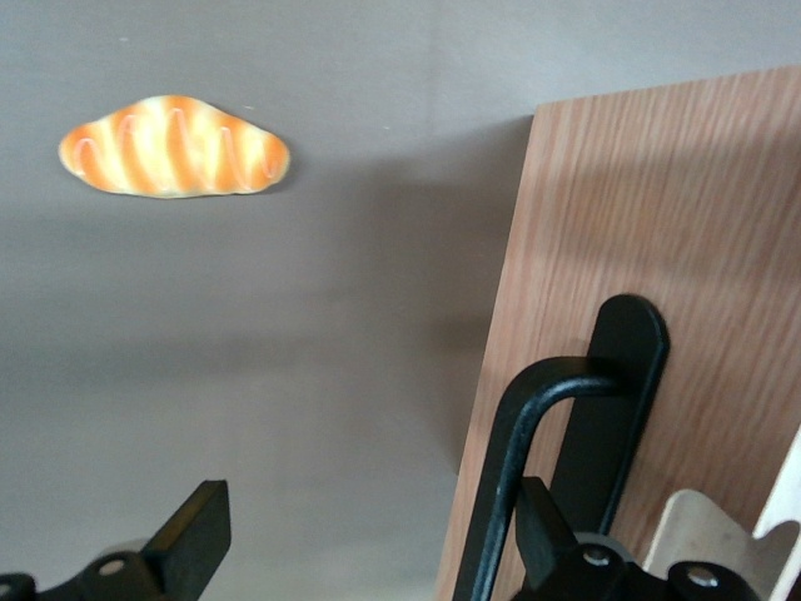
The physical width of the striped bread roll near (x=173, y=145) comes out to 6 centimetres.
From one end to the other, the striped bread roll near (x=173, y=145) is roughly 13 centimetres.
